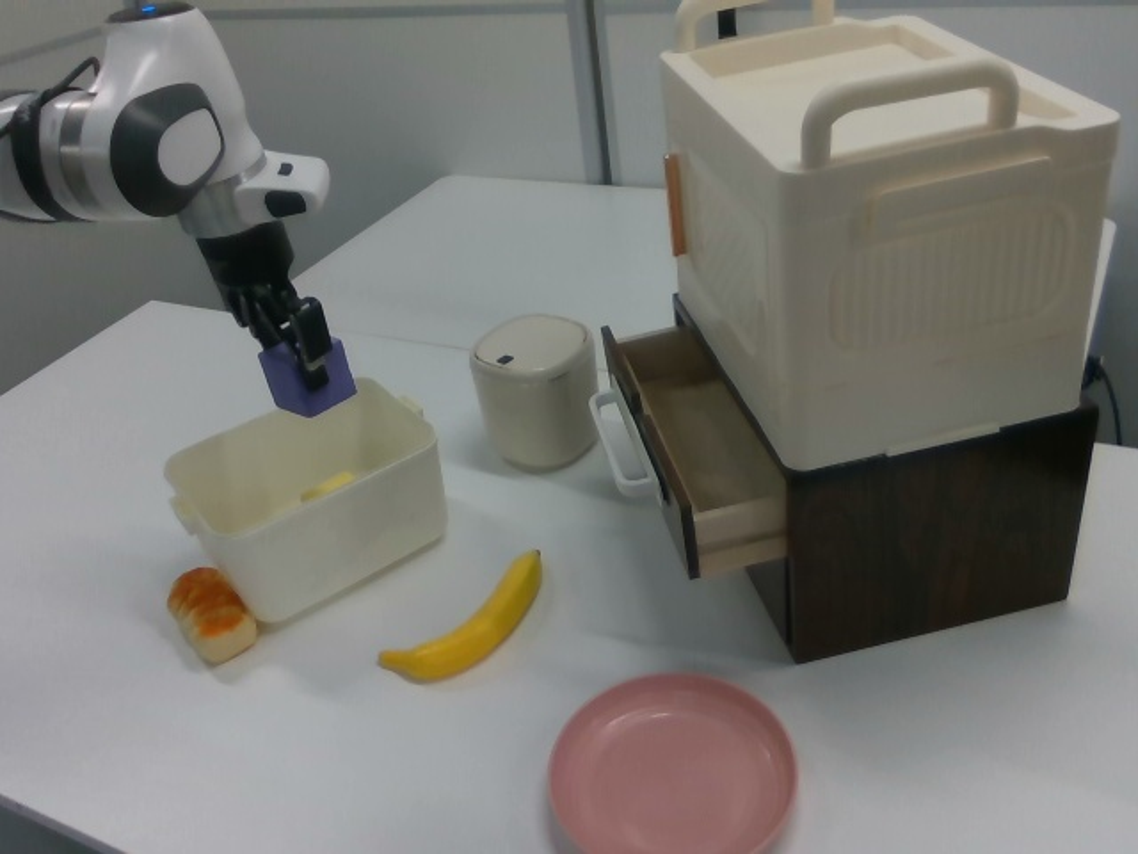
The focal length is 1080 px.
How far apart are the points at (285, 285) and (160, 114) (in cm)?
21.1
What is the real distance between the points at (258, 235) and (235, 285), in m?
0.052
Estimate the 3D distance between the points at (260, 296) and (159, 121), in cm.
22.3
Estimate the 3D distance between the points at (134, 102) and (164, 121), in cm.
2.4
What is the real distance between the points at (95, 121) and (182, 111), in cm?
6.1
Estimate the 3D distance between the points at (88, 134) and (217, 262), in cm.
18.2
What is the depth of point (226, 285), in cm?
94.8
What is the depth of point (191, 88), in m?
0.817
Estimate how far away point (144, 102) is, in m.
0.778
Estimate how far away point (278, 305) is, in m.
0.960
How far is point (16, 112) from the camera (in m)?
0.794
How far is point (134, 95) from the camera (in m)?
0.778
